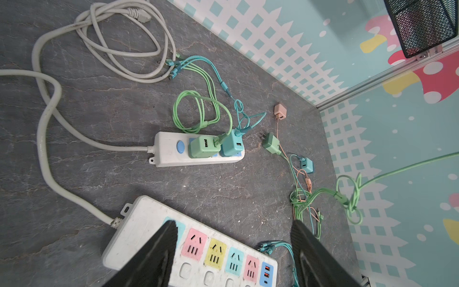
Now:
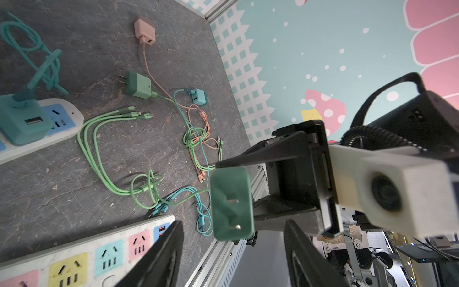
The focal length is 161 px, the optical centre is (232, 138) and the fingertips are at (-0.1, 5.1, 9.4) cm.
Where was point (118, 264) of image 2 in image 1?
[237, 274]
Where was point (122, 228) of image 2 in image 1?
[244, 244]
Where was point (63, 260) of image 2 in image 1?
[216, 240]
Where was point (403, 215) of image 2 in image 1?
out of view
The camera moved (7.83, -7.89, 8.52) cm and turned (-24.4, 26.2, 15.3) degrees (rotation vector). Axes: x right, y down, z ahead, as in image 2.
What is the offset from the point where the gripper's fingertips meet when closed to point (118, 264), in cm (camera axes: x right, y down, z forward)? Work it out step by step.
In image 1: (237, 274)
Lens distortion: small
With the camera's turn undone = (237, 274) rotated by (24.4, -26.2, -15.3) degrees = (189, 191)
Disparity in y = 191 − 264 = -73 px
Pixels from centre = 191 − 138 = 53 px
Depth = (focal length × move down − pixels from centre × move ahead) ÷ disparity = (161 × (-7.89) − 53 × 8.52) ÷ (-73) = (-1270.29 − 451.56) ÷ (-73) = -1721.85 ÷ (-73) = 23.6 cm
Right of the camera ≈ -16.8 cm
Down from the camera ≈ 17.4 cm
Offset = (right, down, depth) − fingertips = (-16.8, 17.4, 23.6) − (-0.1, 5.1, 9.4) = (-16.7, 12.3, 14.2) cm
Between the fingers? no
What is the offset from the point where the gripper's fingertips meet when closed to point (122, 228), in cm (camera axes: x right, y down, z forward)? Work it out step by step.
In image 1: (244, 244)
Lens distortion: small
With the camera's turn undone = (244, 244) rotated by (24.4, -26.2, -15.3) degrees = (188, 169)
Disparity in x = 188 − 122 = 66 px
Pixels from centre = 188 − 232 = -44 px
Depth = (focal length × move right − pixels from centre × move ahead) ÷ disparity = (161 × 7.83 − (-44) × 8.52) ÷ 66 = (1260.63 − (-374.88)) ÷ 66 = 1635.51 ÷ 66 = 24.8 cm
Right of the camera ≈ -17.1 cm
Down from the camera ≈ 13.1 cm
Offset = (right, down, depth) − fingertips = (-17.1, 13.1, 24.8) − (-0.1, 5.1, 9.4) = (-17.0, 8.0, 15.4) cm
Between the fingers? no
